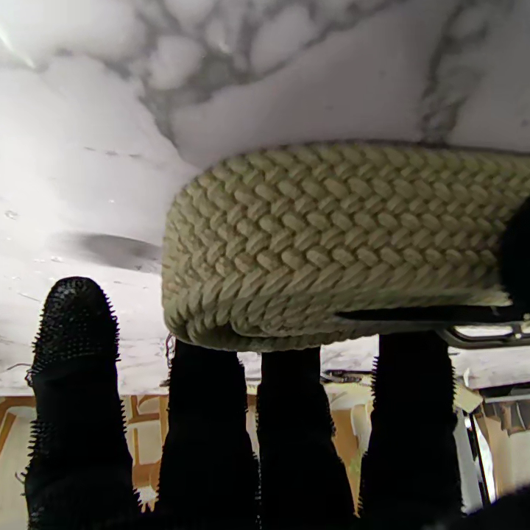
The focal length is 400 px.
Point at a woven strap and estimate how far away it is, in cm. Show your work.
Location: (320, 230)
Edges: (396, 145), (426, 306)
Span in the image = sqrt((426 - 396)**2 + (306 - 145)**2) = 164 px
Real span ~ 3.4 cm
Distance = focal length * real span / span in the image = 400 * 3.4 / 164 = 8.3 cm
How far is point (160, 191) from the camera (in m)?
0.10
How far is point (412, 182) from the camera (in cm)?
8.2
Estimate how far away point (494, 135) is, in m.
0.09
